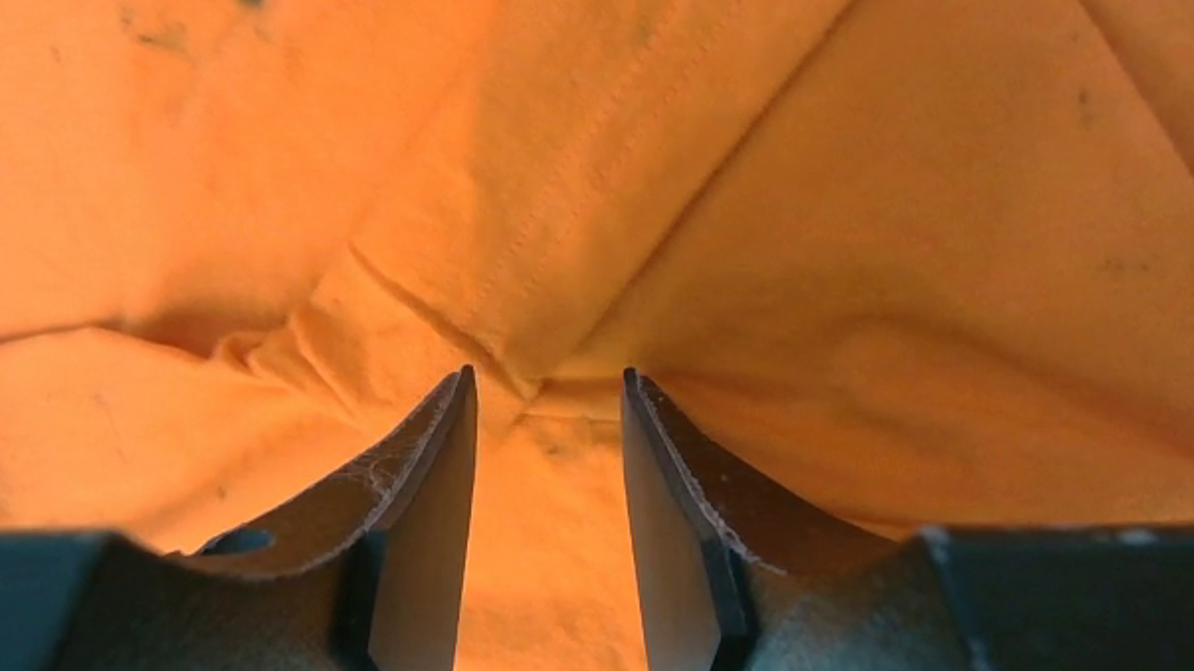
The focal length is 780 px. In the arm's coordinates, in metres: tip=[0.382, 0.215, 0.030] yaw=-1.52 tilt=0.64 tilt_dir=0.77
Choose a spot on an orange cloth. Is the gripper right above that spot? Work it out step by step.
Orange cloth: at (787, 109)
Going straight down, the gripper lands at: (578, 360)
Gap right in the picture ≈ 0.037 m
Gap up in the picture ≈ 0.055 m
Picture right, in the arm's axes = (cos(yaw), sin(yaw)) = (cos(-1.52), sin(-1.52)) = (0.051, -0.999)
Picture up, in the arm's axes = (-sin(yaw), cos(yaw)) = (0.999, 0.051)
Move = gap right · picture right + gap up · picture up = 0.037 · (0.051, -0.999) + 0.055 · (0.999, 0.051) = (0.057, -0.034) m
Target = tip + move = (0.382, 0.215) + (0.057, -0.034) = (0.439, 0.181) m
Length of the move = √(0.057² + (-0.034)²) = 0.066 m
Lined up (within 0.02 m)? 0.066 ≥ 0.02, so no
